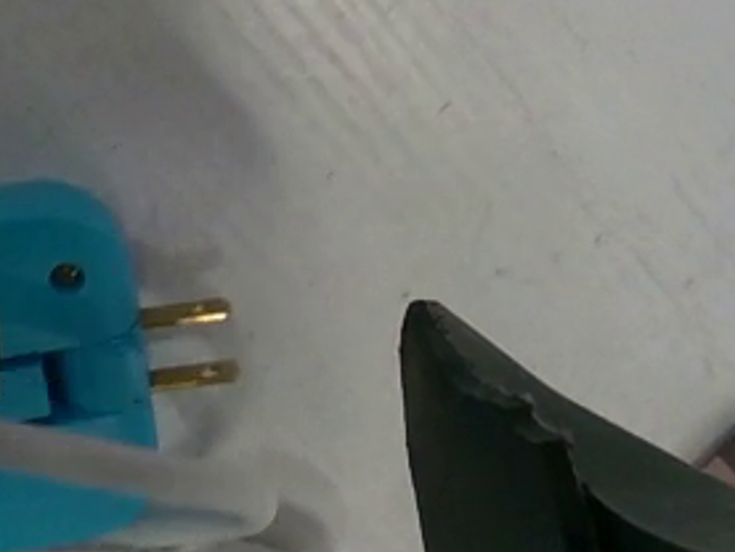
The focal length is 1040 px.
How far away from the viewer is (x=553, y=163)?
0.665 ft

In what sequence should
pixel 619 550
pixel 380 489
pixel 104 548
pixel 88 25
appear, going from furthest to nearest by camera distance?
1. pixel 380 489
2. pixel 104 548
3. pixel 88 25
4. pixel 619 550

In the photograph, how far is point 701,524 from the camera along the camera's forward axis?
7.8cm

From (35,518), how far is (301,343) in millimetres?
59

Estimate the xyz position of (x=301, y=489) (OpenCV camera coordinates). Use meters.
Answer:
(-0.014, 0.044, 0.218)

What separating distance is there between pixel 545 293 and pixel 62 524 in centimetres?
10.4

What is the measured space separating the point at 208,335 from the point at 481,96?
67 millimetres

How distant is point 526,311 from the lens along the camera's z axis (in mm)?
216

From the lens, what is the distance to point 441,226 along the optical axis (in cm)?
20.1

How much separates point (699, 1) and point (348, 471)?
11.4cm

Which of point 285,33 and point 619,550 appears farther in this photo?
point 285,33

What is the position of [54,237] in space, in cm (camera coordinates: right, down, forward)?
(-5.0, -0.6, 16.3)

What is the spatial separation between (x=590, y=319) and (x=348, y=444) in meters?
0.056

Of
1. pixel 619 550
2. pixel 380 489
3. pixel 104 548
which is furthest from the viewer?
pixel 380 489

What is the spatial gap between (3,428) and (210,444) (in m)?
0.062

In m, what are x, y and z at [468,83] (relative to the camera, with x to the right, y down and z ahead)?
(0.018, -0.035, 0.190)

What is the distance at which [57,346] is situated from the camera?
170 mm

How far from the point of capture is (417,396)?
0.463 feet

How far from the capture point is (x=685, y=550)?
0.068m

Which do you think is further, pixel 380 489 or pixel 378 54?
pixel 380 489

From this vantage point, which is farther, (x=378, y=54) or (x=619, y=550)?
(x=378, y=54)

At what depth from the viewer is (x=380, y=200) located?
0.639ft

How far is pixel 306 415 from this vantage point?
210mm
